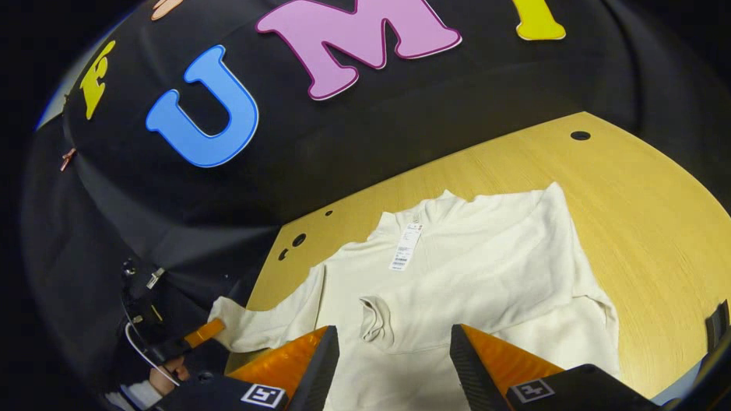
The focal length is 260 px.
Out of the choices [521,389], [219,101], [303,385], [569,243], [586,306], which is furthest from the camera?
[219,101]

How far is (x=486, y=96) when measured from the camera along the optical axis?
1.769 feet

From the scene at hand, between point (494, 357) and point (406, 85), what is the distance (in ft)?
1.93

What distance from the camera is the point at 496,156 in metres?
0.59

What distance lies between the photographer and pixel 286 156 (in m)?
0.64

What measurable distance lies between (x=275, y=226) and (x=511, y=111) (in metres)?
0.88

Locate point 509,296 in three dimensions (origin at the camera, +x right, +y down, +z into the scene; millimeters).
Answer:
(195, 137, 278)

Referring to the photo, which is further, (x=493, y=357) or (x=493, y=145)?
(x=493, y=145)

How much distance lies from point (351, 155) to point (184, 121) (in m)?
0.48

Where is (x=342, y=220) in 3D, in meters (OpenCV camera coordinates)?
(-0.065, 0.049, 0.719)

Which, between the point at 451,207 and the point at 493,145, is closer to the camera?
the point at 451,207

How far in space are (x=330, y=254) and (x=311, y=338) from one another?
495mm

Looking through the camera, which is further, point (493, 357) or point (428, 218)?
point (428, 218)

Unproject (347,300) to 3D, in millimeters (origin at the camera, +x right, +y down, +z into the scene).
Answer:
(-36, 203, 443)

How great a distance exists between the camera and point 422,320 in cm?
31.0

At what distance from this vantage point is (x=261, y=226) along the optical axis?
2.791 feet

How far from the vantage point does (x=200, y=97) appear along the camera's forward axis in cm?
46.5

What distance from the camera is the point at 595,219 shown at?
286 millimetres

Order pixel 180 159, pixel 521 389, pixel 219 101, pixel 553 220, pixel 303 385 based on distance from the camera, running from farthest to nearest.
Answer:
1. pixel 180 159
2. pixel 219 101
3. pixel 553 220
4. pixel 303 385
5. pixel 521 389

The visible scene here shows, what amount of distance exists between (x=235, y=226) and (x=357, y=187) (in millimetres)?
479

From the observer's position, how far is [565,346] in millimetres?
178

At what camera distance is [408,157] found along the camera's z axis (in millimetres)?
691

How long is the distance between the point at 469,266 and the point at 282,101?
1.786 feet
